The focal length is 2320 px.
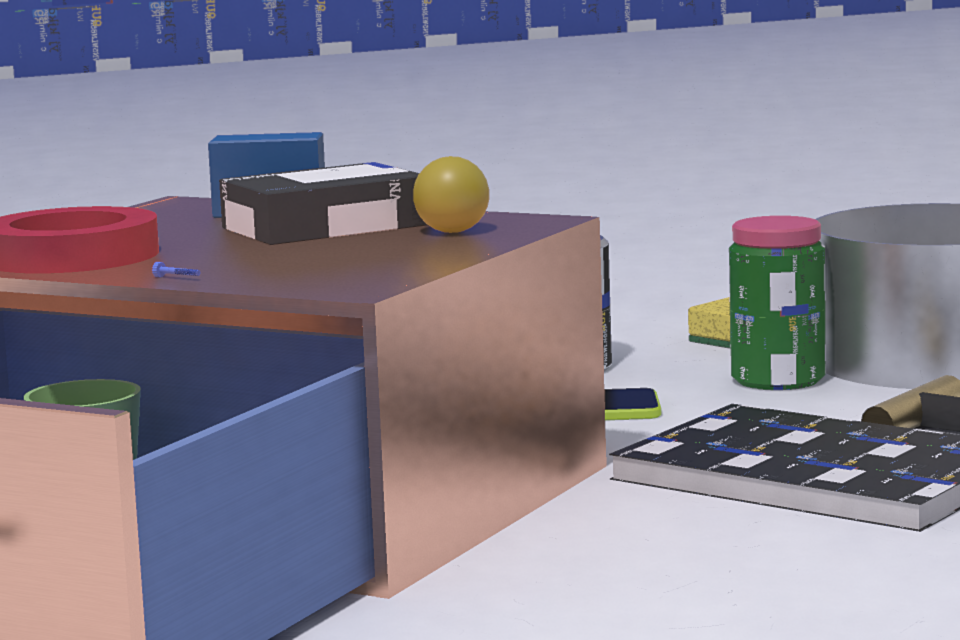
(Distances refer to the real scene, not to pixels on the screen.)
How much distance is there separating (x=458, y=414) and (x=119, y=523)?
0.327 m

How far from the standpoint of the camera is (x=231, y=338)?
148.3cm

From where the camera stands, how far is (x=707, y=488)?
155.6 cm

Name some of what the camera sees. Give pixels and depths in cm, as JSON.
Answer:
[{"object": "box", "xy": [319, 202], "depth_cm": 155.2}, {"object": "bolt", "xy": [162, 269], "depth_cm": 143.9}]

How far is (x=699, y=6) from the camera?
5.018 m

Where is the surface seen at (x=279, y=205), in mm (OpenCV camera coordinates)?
(-133, -76, 1539)

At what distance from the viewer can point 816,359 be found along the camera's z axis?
183.3 centimetres

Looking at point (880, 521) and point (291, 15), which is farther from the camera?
point (291, 15)

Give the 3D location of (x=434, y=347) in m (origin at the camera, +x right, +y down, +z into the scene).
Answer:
(-0.027, 0.017, 1.402)

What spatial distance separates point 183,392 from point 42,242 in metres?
0.134

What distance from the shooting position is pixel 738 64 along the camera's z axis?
4.239m

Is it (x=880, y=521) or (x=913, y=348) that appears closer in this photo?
(x=880, y=521)

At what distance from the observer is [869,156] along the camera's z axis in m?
3.052

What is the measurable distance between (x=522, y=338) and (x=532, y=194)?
1351 mm

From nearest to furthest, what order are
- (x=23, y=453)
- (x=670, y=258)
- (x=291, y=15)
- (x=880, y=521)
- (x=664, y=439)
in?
1. (x=23, y=453)
2. (x=880, y=521)
3. (x=664, y=439)
4. (x=670, y=258)
5. (x=291, y=15)

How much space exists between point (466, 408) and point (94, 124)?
2381mm

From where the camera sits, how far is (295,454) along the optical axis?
1.299 m

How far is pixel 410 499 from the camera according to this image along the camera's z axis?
1.388m
